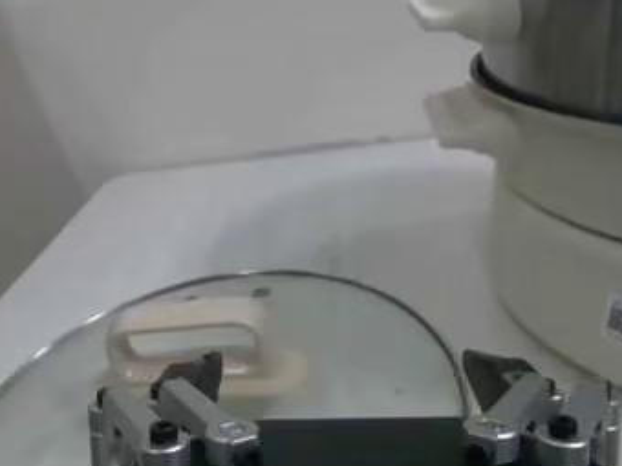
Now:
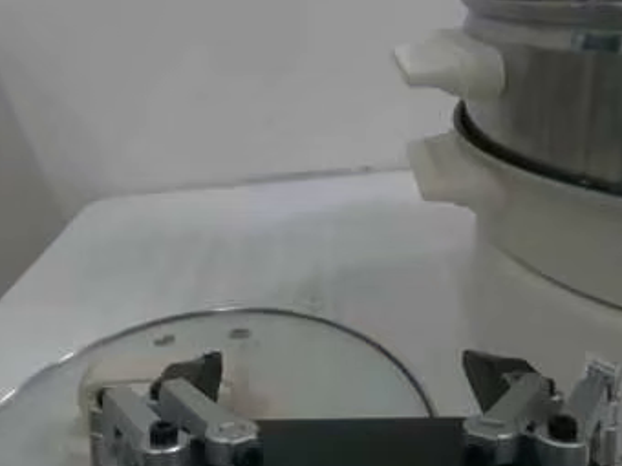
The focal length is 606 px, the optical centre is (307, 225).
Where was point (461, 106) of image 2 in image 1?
[479, 59]
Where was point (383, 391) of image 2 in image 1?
[405, 348]
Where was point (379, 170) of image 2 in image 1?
[397, 138]
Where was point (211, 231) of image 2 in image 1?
[230, 200]
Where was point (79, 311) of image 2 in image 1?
[104, 278]
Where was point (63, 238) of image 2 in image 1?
[85, 211]
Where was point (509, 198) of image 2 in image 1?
[528, 141]
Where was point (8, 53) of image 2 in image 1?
[26, 30]
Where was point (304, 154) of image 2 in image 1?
[321, 124]
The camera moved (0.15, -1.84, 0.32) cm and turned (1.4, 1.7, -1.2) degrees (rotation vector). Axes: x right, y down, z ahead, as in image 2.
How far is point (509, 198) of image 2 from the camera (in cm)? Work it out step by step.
Match in image 1: (528, 141)
Lens distortion: small
Without the rotation = (528, 141) rotated by (-1.4, -1.7, 1.2) degrees = (509, 161)
Parallax in y = 161 - 198 = -37 px
Pixels from centre = 161 - 225 = -64 px
Depth = (focal length * move down - pixels from centre * move ahead) / parallax = (606 * (-1.84) - (-64) * 0.32) / (-37) = (-1115.04 - (-20.48)) / (-37) = -1094.56 / (-37) = 29.6 cm
